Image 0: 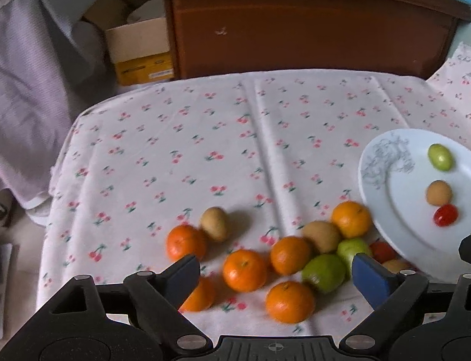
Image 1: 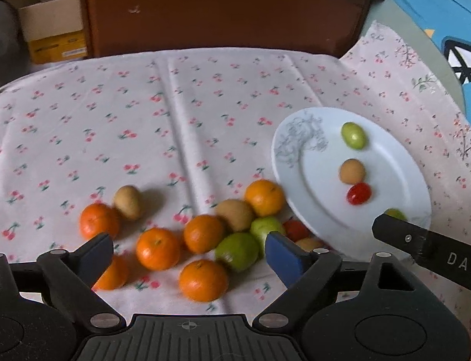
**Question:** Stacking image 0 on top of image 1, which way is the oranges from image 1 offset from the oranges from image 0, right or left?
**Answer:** left

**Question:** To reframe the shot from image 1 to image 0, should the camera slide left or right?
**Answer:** left

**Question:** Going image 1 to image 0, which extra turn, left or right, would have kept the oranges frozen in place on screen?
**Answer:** right

